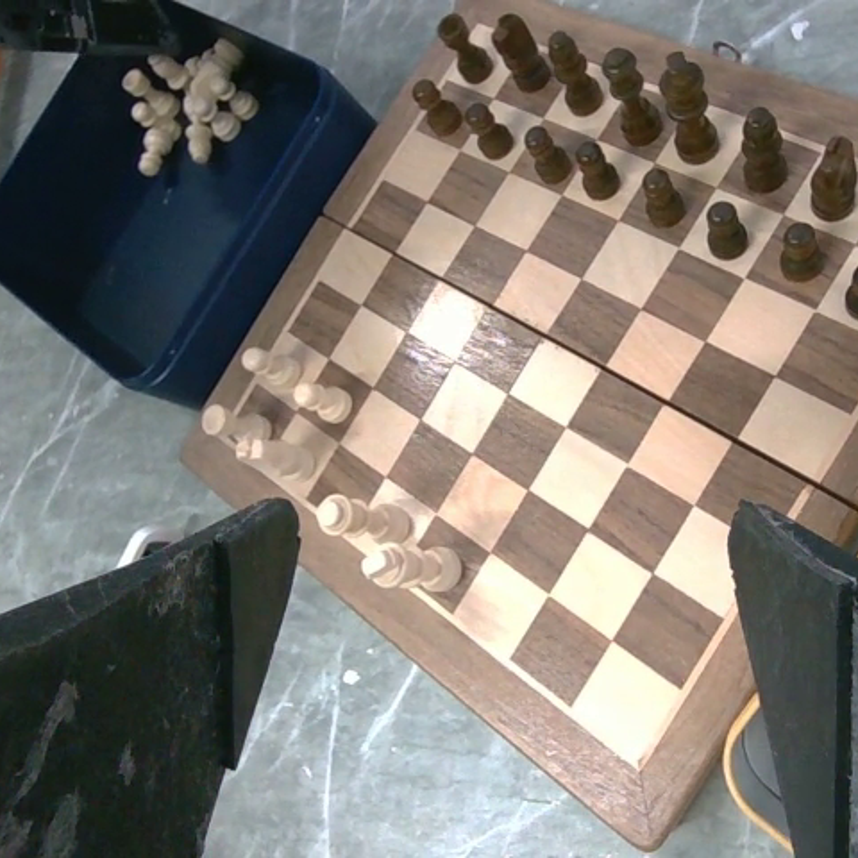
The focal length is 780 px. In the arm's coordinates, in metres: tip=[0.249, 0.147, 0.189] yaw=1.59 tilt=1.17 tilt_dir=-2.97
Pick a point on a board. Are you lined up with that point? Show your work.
Board: pixel (478, 285)
Where the gripper would land, going straight down: (670, 580)
Error right in the picture ≈ -0.079 m
Error up in the picture ≈ 0.133 m
Picture right, in the arm's axes = (cos(yaw), sin(yaw)) = (cos(1.59), sin(1.59)) = (-0.019, 1.000)
Picture up, in the arm's axes = (-sin(yaw), cos(yaw)) = (-1.000, -0.019)
Move = error right × picture right + error up × picture up = -0.079 × (-0.019, 1.000) + 0.133 × (-1.000, -0.019) = (-0.131, -0.082) m
Target = tip + move = (0.249, 0.147) + (-0.131, -0.082) = (0.118, 0.065) m
Length of the move = √((-0.131)² + (-0.082)²) = 0.155 m
Lined up (within 0.02 m)? 0.155 ≥ 0.02, so no
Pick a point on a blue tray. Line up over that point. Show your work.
Blue tray: pixel (145, 260)
Where the gripper would land, going straight down: (670, 580)
Error right in the picture ≈ -0.311 m
Error up in the picture ≈ 0.199 m
Picture right, in the arm's axes = (cos(yaw), sin(yaw)) = (cos(1.59), sin(1.59)) = (-0.019, 1.000)
Picture up, in the arm's axes = (-sin(yaw), cos(yaw)) = (-1.000, -0.019)
Move = error right × picture right + error up × picture up = -0.311 × (-0.019, 1.000) + 0.199 × (-1.000, -0.019) = (-0.193, -0.315) m
Target = tip + move = (0.249, 0.147) + (-0.193, -0.315) = (0.056, -0.168) m
Length of the move = √((-0.193)² + (-0.315)²) = 0.369 m
Lined up before the move (within 0.02 m)? 0.369 ≥ 0.02, so no
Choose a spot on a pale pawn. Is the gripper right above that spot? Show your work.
Pale pawn: pixel (324, 401)
Where the gripper would land, going straight down: (670, 580)
Error right in the picture ≈ -0.146 m
Error up in the picture ≈ 0.081 m
Picture right, in the arm's axes = (cos(yaw), sin(yaw)) = (cos(1.59), sin(1.59)) = (-0.019, 1.000)
Picture up, in the arm's axes = (-sin(yaw), cos(yaw)) = (-1.000, -0.019)
Move = error right × picture right + error up × picture up = -0.146 × (-0.019, 1.000) + 0.081 × (-1.000, -0.019) = (-0.078, -0.148) m
Target = tip + move = (0.249, 0.147) + (-0.078, -0.148) = (0.171, -0.001) m
Length of the move = √((-0.078)² + (-0.148)²) = 0.167 m
Lined up (within 0.02 m)? 0.167 ≥ 0.02, so no
